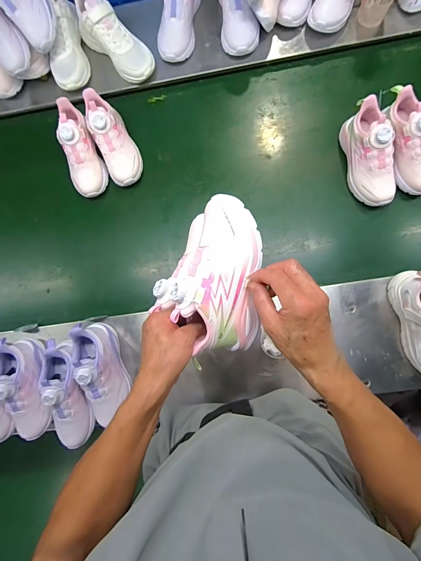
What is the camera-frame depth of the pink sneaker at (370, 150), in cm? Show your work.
Edges: (365, 97), (386, 204)
Real size across the line of sight ≈ 23.6 cm
Size in pixels = √((386 - 365)² + (204 - 97)²) = 109 px
Focal length ≈ 290 px
Depth = focal length × real size / size in pixels = 290 × 23.6 / 109 = 62.8 cm
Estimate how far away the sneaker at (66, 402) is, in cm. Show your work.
Edges: (47, 343), (85, 443)
Real size across the line of sight ≈ 21.9 cm
Size in pixels = √((85 - 47)² + (443 - 343)²) = 107 px
Depth = focal length × real size / size in pixels = 290 × 21.9 / 107 = 59.4 cm
